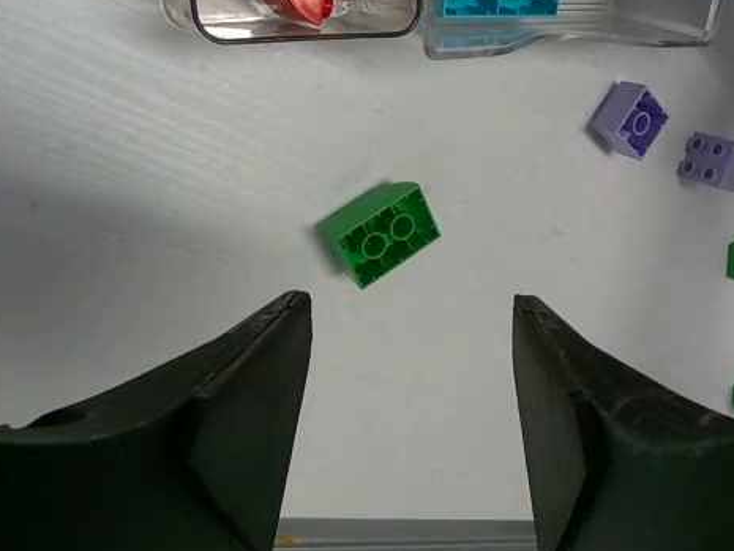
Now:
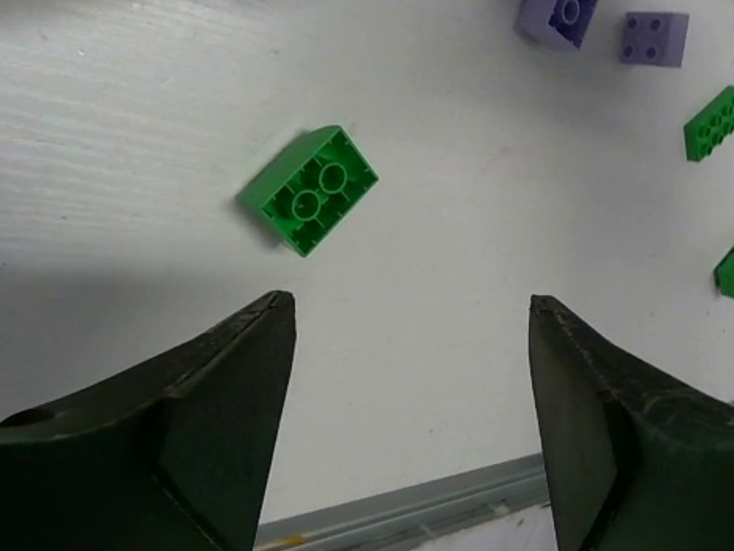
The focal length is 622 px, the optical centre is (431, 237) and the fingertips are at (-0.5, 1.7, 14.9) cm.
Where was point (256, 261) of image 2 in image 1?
[319, 282]
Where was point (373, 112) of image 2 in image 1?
[449, 178]
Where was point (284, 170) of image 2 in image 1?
[363, 211]
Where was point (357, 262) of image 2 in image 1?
[405, 304]
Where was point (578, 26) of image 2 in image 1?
[645, 138]
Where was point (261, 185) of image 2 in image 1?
[340, 219]
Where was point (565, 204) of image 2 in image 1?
[602, 292]
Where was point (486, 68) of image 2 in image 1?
[556, 159]
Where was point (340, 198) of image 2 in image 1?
[404, 245]
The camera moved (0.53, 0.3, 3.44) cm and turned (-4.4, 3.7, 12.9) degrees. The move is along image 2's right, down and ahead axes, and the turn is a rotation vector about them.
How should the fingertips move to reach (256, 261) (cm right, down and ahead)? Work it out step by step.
Same point in image 1: (319, 282)
Lens distortion: small
With the camera's turn undone = (319, 282) rotated by (4.4, -3.7, -12.9) degrees = (286, 263)
Disparity in x = 286 - 256 = 30 px
Pixels from centre = 286 - 431 = -145 px
Depth = (focal length * move right - pixels from centre * move ahead) / disparity = (622 * 0.53 - (-145) * 3.44) / 30 = (329.66 - (-498.8)) / 30 = 828.46 / 30 = 27.6 cm
Right of the camera = (x - centre x) * depth / focal length = (256 - 431) * 27.6 / 622 = -7.8 cm
Down from the camera = (y - centre y) * depth / focal length = (261 - 237) * 27.6 / 622 = 1.1 cm
Offset = (right, down, depth) - fingertips = (-7.8, 1.1, 27.6) - (-0.5, 1.7, 14.9) = (-7.3, -0.6, 12.7) cm
Between the fingers? no
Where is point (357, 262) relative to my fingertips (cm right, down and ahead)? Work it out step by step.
Same point in image 1: (405, 304)
Lens distortion: small, but there's too little parallax to triangulate reliably
Depth: about 30.5 cm
Right of the camera = (x - centre x) * depth / focal length = (357 - 431) * 30.5 / 622 = -3.6 cm
Down from the camera = (y - centre y) * depth / focal length = (262 - 237) * 30.5 / 622 = 1.2 cm
Offset = (right, down, depth) - fingertips = (-3.6, 1.2, 30.5) - (-0.5, 1.7, 14.9) = (-3.1, -0.5, 15.6) cm
Between the fingers? no
